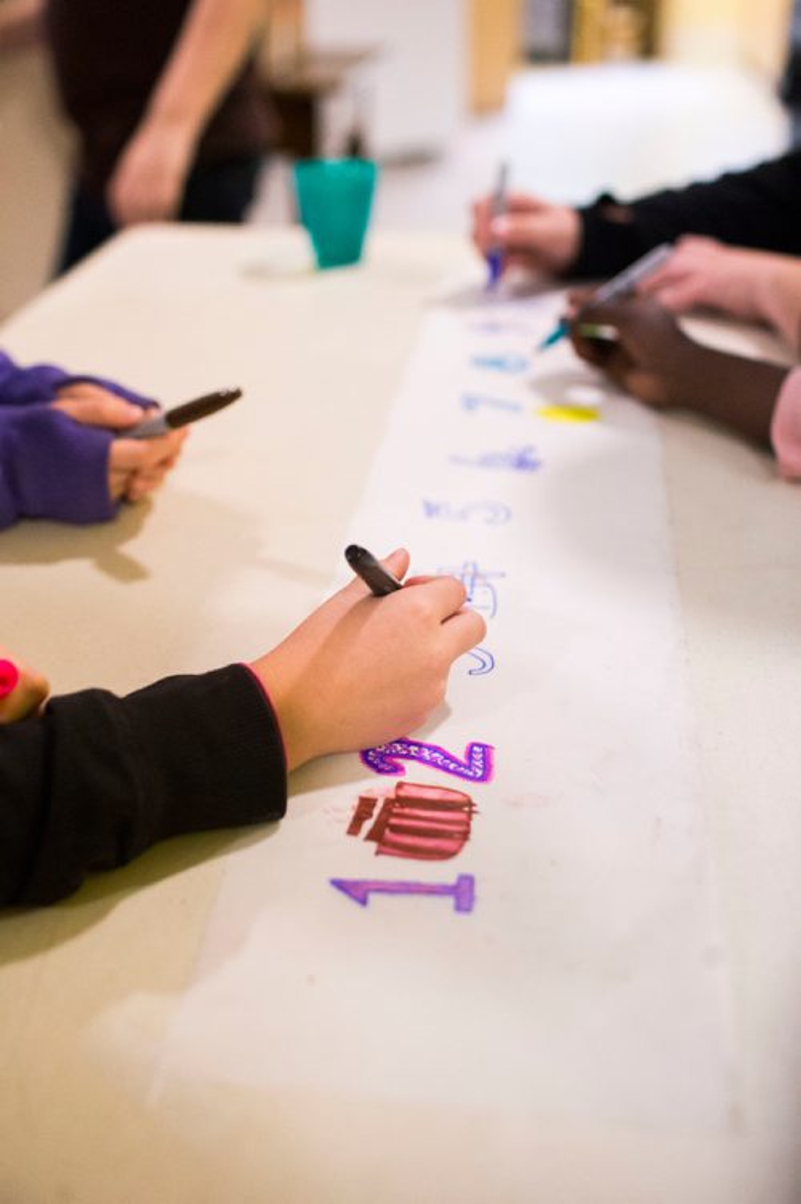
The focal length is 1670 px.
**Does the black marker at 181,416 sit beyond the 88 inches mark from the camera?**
no

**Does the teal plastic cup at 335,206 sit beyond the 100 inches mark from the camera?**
no

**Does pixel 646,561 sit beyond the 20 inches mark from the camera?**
yes

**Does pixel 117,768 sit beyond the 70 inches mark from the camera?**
no

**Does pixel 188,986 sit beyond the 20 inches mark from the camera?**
yes

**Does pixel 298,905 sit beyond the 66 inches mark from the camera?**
no

